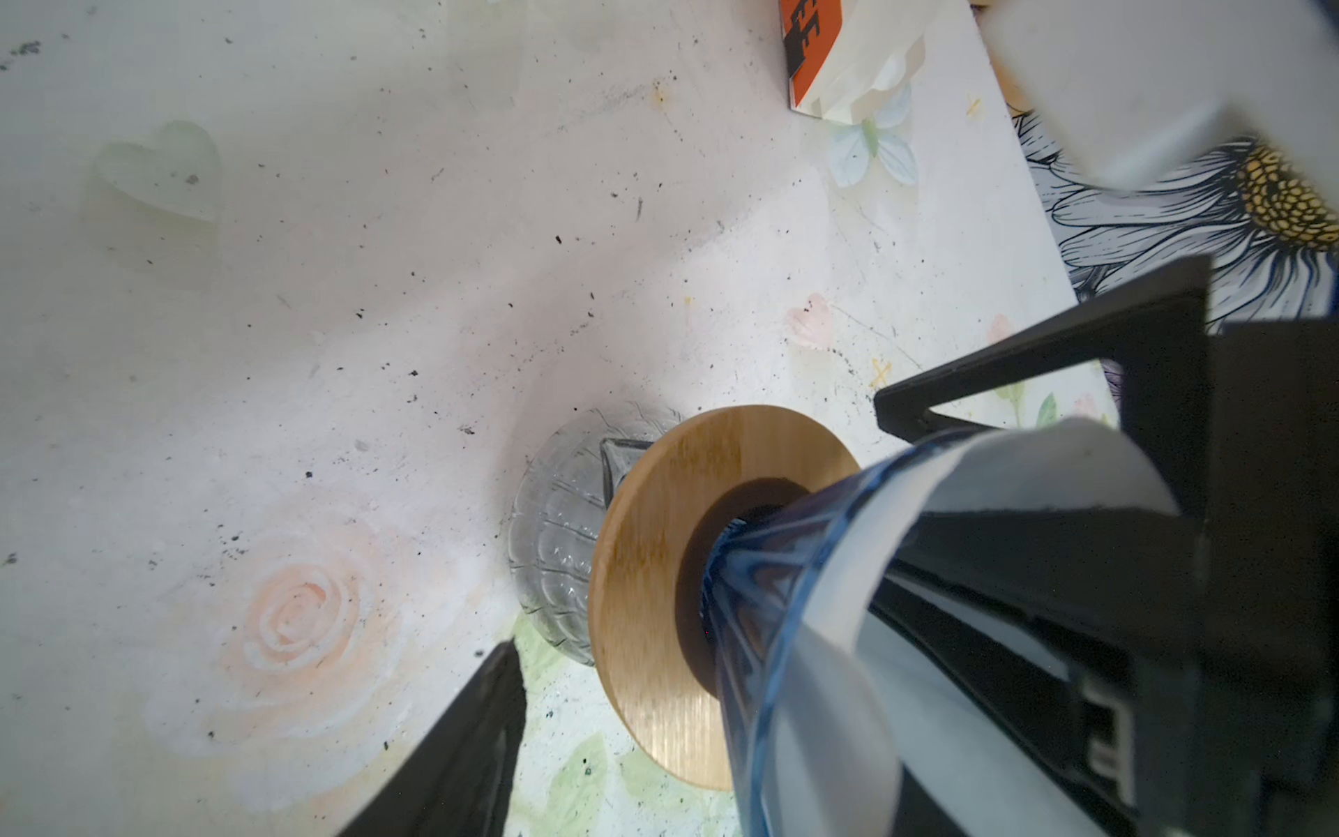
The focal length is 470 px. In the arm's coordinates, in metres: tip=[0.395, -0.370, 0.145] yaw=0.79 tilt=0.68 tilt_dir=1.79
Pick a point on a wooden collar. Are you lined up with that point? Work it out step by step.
Wooden collar: pixel (653, 579)
Going straight down, the gripper lands at: (611, 632)
Offset right in the picture ≈ 0.011 m
Offset up in the picture ≈ 0.011 m
Picture right, in the arm's axes = (cos(yaw), sin(yaw)) = (cos(0.79), sin(0.79)) = (0.704, 0.710)
Picture up, in the arm's axes = (-sin(yaw), cos(yaw)) = (-0.710, 0.704)
Move = offset right × picture right + offset up × picture up = 0.011 × (0.704, 0.710) + 0.011 × (-0.710, 0.704) = (0.000, 0.016) m
New position = tip + move = (0.395, -0.370) + (0.000, 0.016) = (0.395, -0.354) m
Distance to move = √(0.000² + 0.016²) = 0.016 m
Lined up (within 0.02 m)? 0.016 < 0.02, so yes
